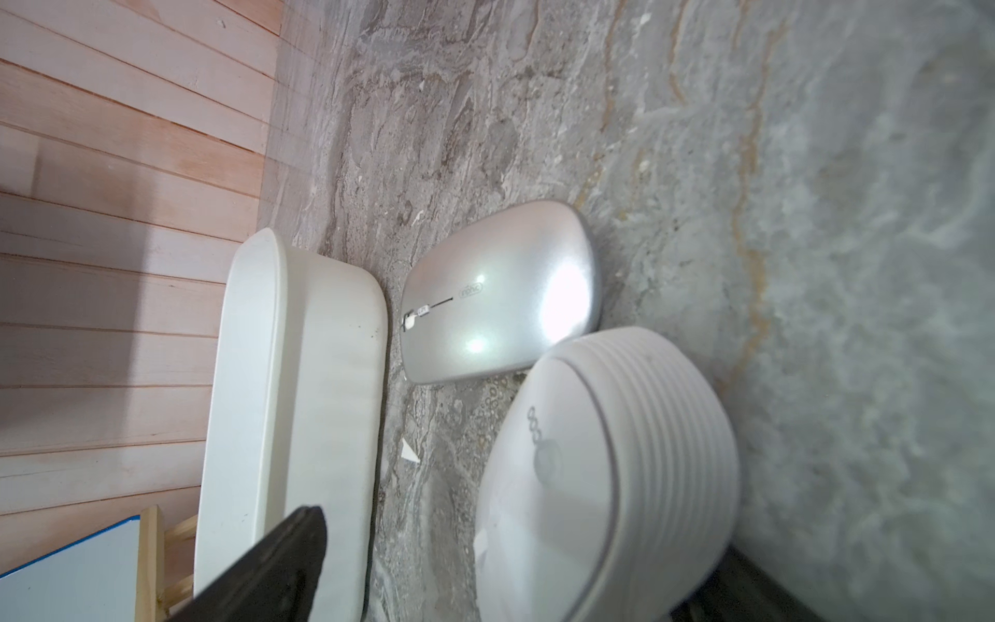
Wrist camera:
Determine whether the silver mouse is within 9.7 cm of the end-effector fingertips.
Yes.

